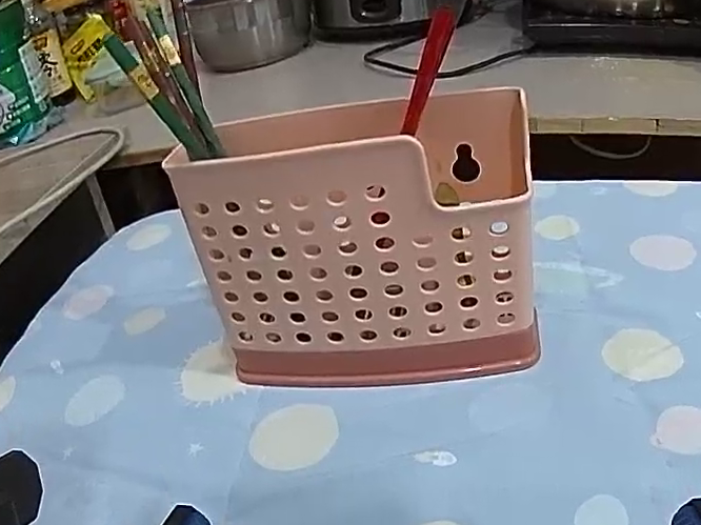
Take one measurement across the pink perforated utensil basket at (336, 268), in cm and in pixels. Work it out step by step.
True span ~ 15.9 cm
Edge pixels: (341, 106), (374, 384)
Span in pixels = sqrt((374 - 341)**2 + (384 - 106)**2) = 280 px
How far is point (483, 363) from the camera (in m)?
0.369
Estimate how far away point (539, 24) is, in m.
0.716
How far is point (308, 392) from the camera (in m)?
0.374
